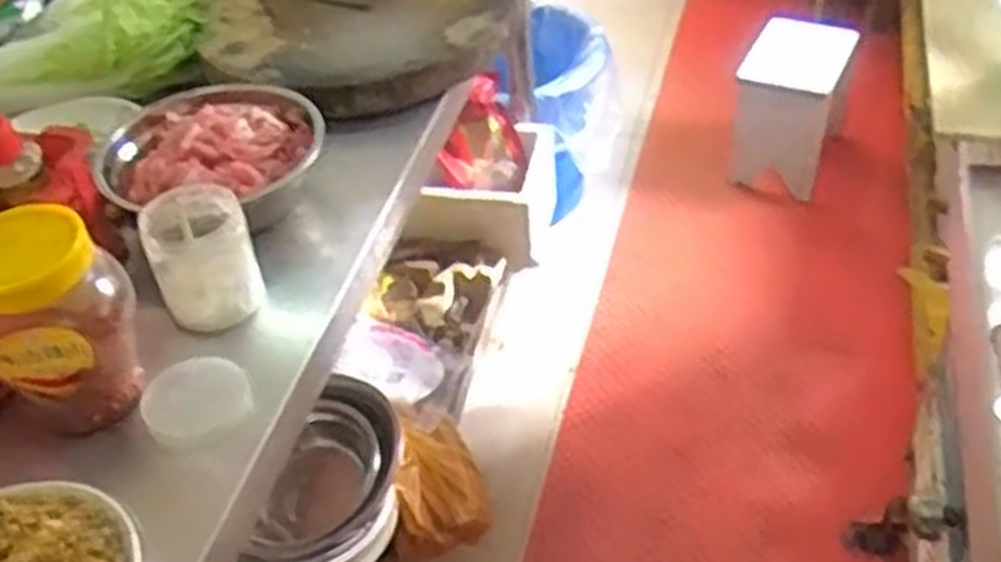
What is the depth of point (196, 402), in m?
0.845
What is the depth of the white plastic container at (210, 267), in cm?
92.2
